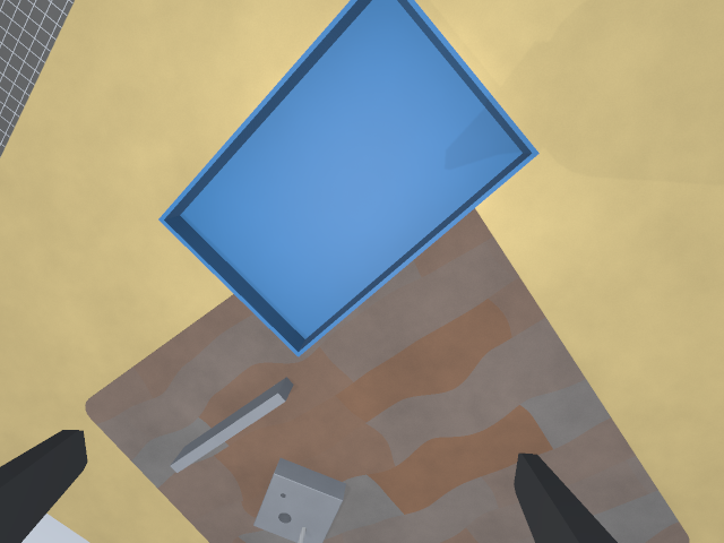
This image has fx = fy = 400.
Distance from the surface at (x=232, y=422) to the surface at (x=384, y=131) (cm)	25
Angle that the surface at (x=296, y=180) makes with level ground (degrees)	0
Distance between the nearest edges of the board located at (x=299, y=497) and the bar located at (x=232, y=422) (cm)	5
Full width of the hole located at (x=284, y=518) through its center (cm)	1
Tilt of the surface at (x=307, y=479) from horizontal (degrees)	89
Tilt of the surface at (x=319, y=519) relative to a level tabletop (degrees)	0
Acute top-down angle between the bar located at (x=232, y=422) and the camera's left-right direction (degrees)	38
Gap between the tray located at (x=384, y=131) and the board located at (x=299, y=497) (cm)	12
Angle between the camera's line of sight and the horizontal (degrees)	72
